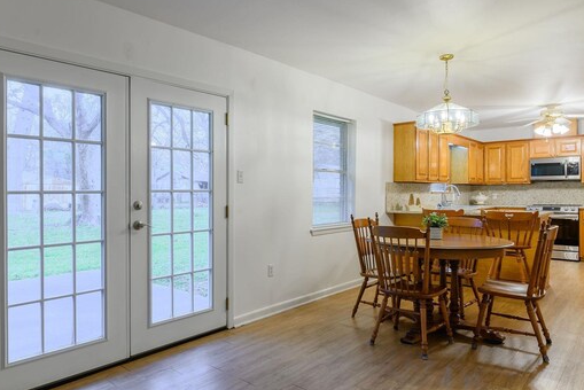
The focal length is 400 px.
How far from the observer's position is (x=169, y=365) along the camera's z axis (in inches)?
109

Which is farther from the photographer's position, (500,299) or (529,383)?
(500,299)

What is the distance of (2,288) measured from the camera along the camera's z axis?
2.27 meters

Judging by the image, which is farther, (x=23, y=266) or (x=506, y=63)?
(x=506, y=63)

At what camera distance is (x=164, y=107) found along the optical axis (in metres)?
3.06

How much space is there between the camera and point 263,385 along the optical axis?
8.13 feet

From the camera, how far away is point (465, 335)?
3.38m

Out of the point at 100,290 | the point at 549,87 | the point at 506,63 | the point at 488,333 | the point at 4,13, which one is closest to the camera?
the point at 4,13

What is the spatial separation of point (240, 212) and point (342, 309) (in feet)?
4.85

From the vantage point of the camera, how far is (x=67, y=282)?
252 cm

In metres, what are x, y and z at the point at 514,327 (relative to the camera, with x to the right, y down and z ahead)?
(1.93, 1.15, 3.56)

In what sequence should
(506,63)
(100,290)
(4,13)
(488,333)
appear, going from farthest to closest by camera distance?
(506,63) > (488,333) > (100,290) > (4,13)

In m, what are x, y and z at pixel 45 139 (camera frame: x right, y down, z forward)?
(-1.50, -0.34, 2.41)

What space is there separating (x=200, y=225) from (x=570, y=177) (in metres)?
6.75

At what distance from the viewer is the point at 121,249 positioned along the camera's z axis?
2791 millimetres

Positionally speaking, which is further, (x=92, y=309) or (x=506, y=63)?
(x=506, y=63)

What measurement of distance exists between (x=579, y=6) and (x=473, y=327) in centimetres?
242

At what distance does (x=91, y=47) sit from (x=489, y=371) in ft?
11.1

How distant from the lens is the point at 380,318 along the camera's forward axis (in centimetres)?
313

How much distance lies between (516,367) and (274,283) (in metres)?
2.09

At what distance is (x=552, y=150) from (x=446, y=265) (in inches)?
195

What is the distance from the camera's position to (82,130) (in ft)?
8.51

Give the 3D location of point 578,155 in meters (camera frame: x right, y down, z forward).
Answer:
(4.89, -0.68, 7.04)
